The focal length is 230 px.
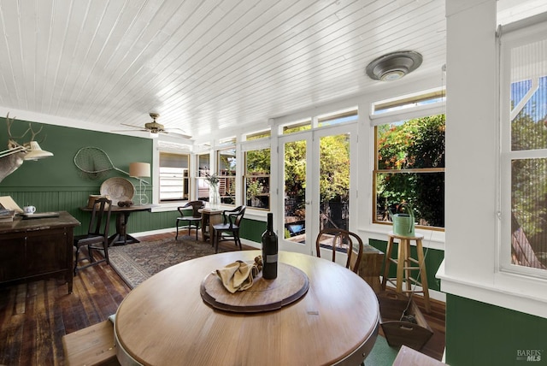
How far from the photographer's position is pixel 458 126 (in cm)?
145

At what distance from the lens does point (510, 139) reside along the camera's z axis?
4.47 feet

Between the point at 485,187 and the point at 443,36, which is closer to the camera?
the point at 485,187

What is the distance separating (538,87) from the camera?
131cm

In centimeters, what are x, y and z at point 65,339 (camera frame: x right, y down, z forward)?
(-110, 83, 121)

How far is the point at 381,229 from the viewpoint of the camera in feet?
10.1

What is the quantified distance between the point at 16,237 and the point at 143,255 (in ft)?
6.24

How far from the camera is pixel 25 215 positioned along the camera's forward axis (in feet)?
9.95

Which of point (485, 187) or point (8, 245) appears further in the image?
point (8, 245)

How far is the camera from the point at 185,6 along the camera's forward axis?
5.34ft

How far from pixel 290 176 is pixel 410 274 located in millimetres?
2370

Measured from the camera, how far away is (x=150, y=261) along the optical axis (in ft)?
12.6

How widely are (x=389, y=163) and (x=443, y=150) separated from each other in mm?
592

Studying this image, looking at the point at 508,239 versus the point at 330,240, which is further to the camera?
the point at 330,240

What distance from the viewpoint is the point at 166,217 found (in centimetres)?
607

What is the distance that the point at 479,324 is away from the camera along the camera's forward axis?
139cm

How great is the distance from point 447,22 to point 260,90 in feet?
7.09

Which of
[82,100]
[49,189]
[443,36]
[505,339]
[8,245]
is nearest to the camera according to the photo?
[505,339]

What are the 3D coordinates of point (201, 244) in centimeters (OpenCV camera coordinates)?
(-153, 131, 486)

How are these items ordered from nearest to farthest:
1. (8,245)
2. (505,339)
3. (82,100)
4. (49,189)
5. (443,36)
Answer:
(505,339) < (443,36) < (8,245) < (82,100) < (49,189)

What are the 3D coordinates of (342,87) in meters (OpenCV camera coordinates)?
(0.91, -1.26, 3.04)

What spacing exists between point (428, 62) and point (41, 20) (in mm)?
3480

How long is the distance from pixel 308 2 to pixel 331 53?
2.26 feet
